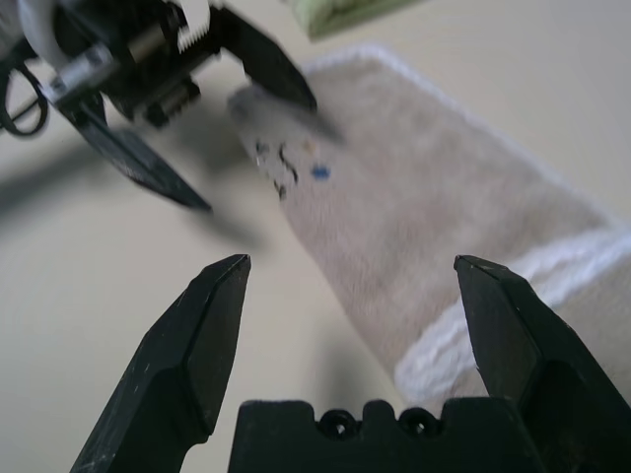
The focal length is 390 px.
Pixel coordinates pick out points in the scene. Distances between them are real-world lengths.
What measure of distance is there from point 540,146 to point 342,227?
0.115 meters

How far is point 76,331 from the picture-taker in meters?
0.203

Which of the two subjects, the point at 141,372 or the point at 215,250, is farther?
the point at 215,250

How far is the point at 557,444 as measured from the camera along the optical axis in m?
0.073

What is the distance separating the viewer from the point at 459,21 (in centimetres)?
29.5

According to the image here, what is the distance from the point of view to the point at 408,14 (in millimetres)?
316

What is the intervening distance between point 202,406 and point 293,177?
0.547 ft

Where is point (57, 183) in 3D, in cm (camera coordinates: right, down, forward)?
(-18.5, -3.8, 28.1)

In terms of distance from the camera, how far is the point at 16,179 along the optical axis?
11.63 inches

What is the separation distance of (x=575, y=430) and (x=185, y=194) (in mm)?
165

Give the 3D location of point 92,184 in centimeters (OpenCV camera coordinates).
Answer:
(-15.4, -3.6, 27.2)

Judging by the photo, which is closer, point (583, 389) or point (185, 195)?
point (583, 389)

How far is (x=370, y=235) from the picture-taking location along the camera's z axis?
191 mm

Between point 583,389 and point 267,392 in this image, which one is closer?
point 583,389

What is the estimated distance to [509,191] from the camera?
19.0 centimetres

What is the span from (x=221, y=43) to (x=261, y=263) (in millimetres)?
133

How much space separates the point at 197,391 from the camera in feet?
0.254
